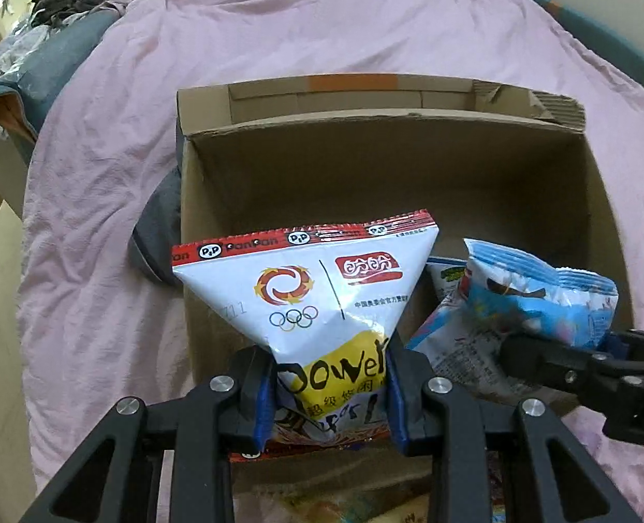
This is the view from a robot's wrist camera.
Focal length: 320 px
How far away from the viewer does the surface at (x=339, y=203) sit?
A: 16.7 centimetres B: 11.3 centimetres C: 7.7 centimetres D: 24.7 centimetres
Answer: D: 24.7 centimetres
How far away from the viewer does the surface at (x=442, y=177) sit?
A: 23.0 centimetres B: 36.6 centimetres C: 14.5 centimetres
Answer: A: 23.0 centimetres
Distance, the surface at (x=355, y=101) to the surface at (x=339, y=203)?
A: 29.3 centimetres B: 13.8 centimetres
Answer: B: 13.8 centimetres
